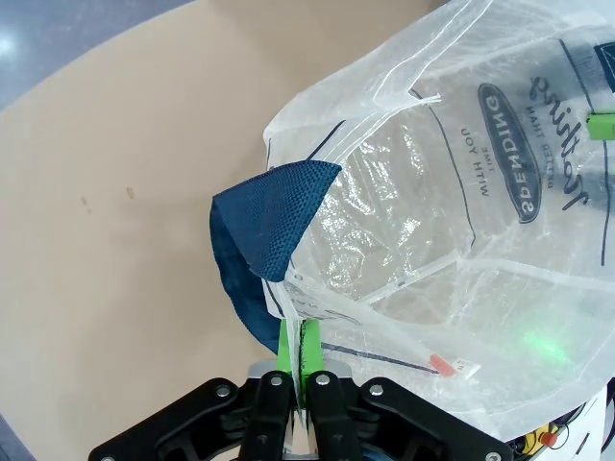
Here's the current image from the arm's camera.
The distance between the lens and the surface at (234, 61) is 351mm.
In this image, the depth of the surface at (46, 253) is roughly 320mm.
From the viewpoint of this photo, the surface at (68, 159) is 319mm away.
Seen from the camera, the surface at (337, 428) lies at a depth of 81mm.
